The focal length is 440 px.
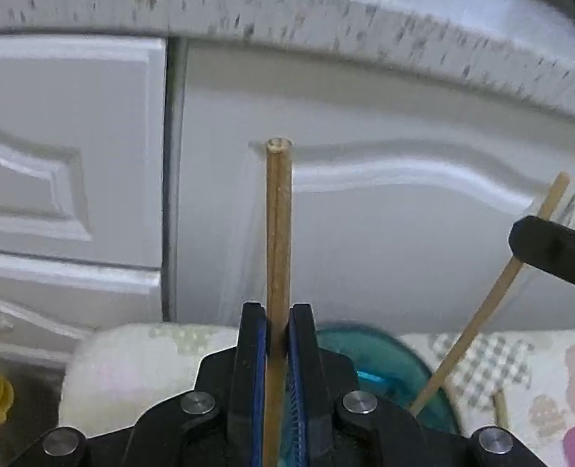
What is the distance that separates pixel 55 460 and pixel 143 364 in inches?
10.59

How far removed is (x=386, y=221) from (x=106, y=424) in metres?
0.292

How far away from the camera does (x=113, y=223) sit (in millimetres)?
343

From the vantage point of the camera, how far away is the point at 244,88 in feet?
0.941

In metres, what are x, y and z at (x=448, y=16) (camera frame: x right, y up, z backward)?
(0.107, 0.140, -0.248)

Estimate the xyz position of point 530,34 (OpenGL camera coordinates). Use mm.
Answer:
(200, 159, -294)

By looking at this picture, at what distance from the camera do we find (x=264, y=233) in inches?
15.68

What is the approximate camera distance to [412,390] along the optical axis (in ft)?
0.692

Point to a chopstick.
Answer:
(277, 248)

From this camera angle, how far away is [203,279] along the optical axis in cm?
43.9

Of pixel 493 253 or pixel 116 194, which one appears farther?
pixel 493 253

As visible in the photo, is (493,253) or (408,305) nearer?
(493,253)

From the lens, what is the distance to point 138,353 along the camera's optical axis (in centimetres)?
32.0

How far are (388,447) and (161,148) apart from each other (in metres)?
0.280

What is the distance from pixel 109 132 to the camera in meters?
0.277

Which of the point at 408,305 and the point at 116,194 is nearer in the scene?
the point at 116,194

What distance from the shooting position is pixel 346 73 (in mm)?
283

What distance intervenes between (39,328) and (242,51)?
36.5 centimetres
